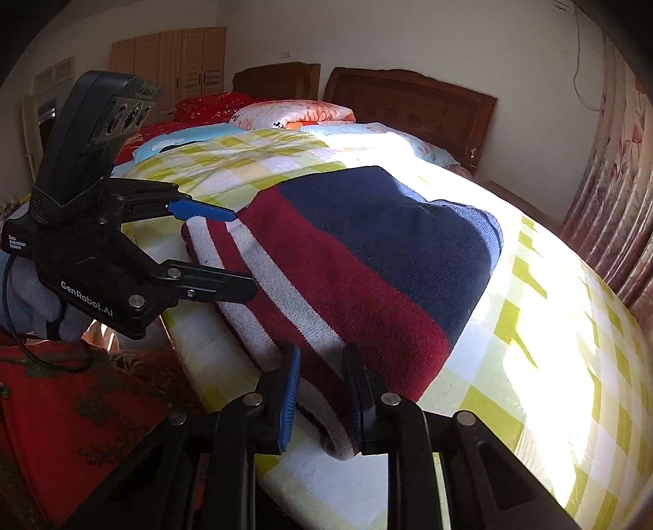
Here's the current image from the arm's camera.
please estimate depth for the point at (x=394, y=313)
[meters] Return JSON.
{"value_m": 0.123}

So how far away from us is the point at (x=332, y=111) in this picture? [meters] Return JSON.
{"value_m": 1.244}

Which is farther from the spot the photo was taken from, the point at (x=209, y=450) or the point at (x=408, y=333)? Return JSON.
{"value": "point at (x=408, y=333)"}

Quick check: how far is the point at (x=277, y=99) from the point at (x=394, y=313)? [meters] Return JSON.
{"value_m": 3.008}

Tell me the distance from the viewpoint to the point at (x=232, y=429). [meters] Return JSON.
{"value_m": 0.061}

